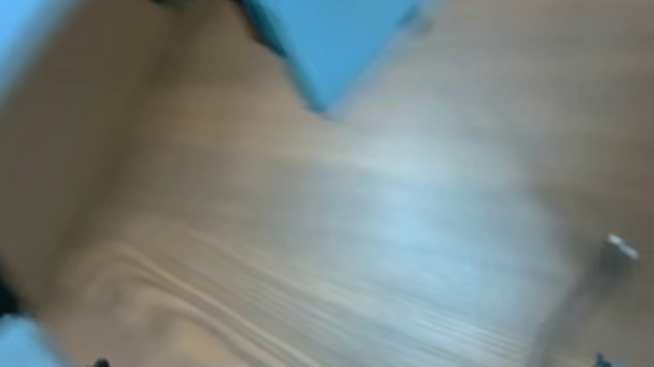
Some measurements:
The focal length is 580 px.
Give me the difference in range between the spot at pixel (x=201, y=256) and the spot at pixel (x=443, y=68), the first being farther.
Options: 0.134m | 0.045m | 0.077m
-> 0.134m
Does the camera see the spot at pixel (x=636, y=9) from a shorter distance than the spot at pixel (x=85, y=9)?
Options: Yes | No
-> Yes
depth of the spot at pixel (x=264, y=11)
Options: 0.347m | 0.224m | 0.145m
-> 0.224m
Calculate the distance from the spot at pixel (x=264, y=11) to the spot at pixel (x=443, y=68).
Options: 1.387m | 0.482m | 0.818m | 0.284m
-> 0.482m
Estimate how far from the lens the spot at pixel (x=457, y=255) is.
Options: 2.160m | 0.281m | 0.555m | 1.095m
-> 0.555m
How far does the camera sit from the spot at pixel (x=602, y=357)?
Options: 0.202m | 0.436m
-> 0.436m
